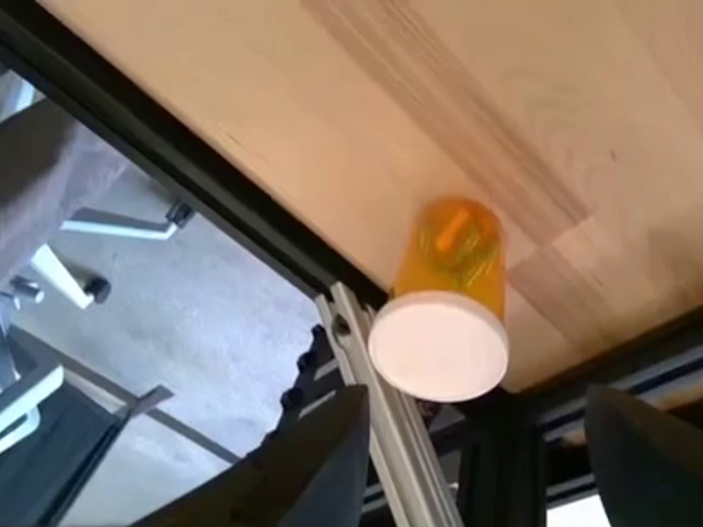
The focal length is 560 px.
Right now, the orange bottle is 6.0 centimeters from the gripper tips.
